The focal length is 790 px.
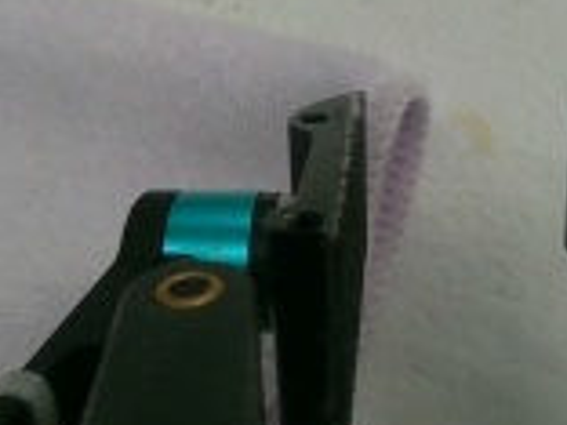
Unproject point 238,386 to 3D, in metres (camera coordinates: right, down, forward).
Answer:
(-0.003, 0.012, 0.059)

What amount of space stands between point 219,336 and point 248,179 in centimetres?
6.7

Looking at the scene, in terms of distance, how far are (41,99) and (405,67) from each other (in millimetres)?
68

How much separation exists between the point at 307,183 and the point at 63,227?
0.072 m

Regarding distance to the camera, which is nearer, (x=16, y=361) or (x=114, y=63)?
(x=16, y=361)

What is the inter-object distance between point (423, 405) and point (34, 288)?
0.065m

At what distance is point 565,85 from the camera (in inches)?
5.49

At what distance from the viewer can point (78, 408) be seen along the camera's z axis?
0.072m

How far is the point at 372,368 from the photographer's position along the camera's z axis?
0.122 meters

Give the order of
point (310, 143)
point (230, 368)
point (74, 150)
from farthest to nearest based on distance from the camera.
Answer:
point (74, 150) → point (310, 143) → point (230, 368)

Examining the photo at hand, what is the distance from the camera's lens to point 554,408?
0.378 feet

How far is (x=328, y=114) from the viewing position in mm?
95

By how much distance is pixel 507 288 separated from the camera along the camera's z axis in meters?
0.124

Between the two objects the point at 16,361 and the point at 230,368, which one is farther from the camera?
the point at 16,361

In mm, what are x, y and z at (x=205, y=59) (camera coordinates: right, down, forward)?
(-14, -29, 151)

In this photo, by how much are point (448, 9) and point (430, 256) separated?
5.3 cm

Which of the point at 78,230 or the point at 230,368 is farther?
the point at 78,230

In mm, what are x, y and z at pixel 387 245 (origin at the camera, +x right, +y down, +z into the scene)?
(17, 5, 130)

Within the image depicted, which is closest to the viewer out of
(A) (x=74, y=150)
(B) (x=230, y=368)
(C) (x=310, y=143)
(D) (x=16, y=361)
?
(B) (x=230, y=368)

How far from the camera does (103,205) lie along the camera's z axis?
0.141 meters

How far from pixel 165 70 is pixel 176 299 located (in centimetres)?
9.0

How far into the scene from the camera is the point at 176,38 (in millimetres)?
155

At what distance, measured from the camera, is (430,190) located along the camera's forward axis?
0.439ft
